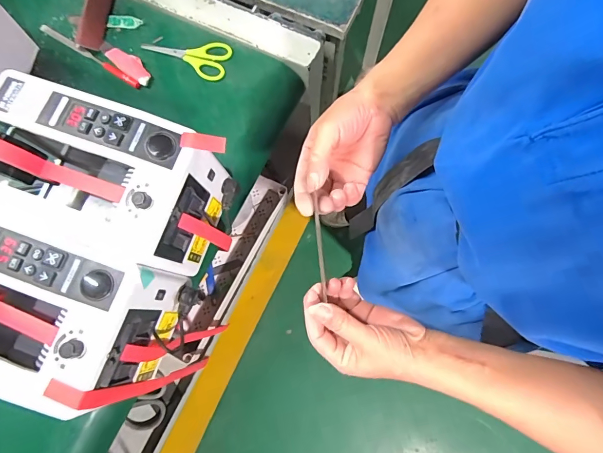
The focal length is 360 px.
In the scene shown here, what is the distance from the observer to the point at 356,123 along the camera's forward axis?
30.6 cm

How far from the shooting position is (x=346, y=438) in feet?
3.929

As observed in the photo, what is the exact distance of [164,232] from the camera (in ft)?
1.096

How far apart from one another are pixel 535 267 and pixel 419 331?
0.130 m

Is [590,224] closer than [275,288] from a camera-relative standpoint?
Yes

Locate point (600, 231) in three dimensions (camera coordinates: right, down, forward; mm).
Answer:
(135, 2, 161)

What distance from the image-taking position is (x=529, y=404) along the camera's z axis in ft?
0.869

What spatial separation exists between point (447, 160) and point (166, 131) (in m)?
0.246

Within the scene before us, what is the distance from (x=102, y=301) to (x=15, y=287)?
75mm

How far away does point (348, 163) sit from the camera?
33.3 cm

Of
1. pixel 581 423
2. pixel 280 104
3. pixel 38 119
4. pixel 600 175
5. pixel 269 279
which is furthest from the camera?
pixel 269 279

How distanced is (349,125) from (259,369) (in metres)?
1.057

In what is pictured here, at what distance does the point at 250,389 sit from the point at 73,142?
1.036m

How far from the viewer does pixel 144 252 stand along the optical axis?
0.321 meters

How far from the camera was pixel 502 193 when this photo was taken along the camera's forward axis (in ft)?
0.671

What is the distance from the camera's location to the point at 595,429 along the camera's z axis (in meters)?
0.246

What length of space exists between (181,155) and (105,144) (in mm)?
69

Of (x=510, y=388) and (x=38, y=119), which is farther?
(x=38, y=119)

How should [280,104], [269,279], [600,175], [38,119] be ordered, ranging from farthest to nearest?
[269,279] → [280,104] → [38,119] → [600,175]

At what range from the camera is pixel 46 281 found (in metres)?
0.301

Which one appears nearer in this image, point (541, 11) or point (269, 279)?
point (541, 11)

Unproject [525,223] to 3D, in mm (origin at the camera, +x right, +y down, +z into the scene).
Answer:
(121, -2, 193)

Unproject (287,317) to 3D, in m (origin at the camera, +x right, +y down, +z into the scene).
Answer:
(-0.047, 0.308, 1.210)
